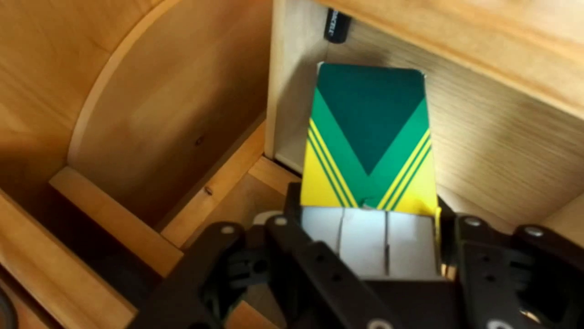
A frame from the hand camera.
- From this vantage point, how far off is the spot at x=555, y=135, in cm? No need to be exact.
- Around 18 cm.
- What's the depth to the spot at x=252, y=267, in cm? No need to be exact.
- Around 12 cm.
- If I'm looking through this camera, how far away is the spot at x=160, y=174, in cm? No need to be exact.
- Around 33 cm.
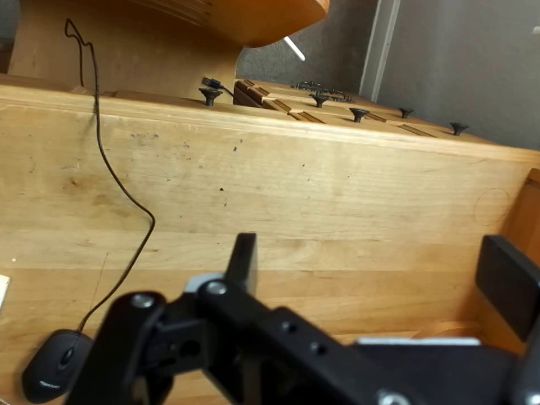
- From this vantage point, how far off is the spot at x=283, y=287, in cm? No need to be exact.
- Around 57 cm.
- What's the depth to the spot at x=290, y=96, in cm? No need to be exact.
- Around 98 cm.
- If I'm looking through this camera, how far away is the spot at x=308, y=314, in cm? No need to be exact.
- Around 60 cm.
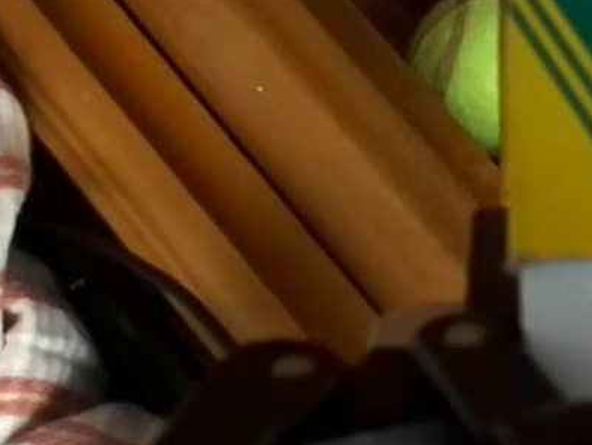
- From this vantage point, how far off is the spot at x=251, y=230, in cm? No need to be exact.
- Around 30 cm.
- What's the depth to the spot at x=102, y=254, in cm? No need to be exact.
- Around 30 cm.
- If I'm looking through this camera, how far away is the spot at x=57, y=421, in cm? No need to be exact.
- Around 28 cm.
